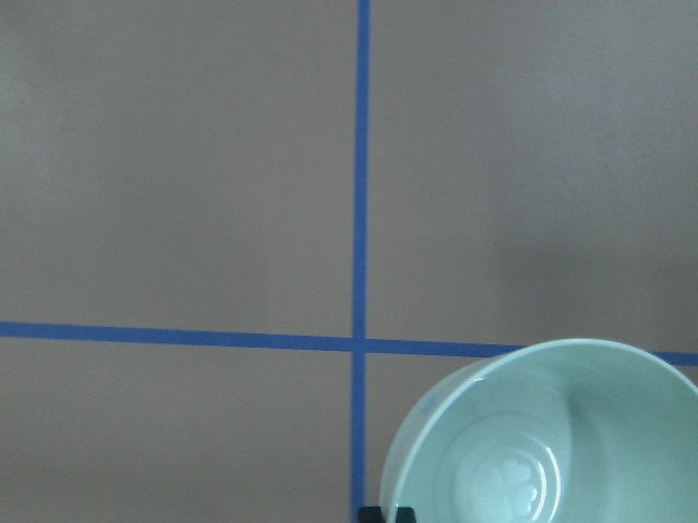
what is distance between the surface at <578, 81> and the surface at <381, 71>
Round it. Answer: roughly 16 cm
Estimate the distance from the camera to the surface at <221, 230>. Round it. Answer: roughly 35 cm
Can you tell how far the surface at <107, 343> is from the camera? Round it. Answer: roughly 33 cm
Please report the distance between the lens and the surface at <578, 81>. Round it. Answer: roughly 41 cm
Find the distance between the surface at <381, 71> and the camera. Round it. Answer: roughly 39 cm
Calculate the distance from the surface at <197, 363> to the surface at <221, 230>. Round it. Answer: roughly 9 cm
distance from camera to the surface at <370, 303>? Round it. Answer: roughly 36 cm
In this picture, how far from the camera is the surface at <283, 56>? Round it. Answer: roughly 38 cm
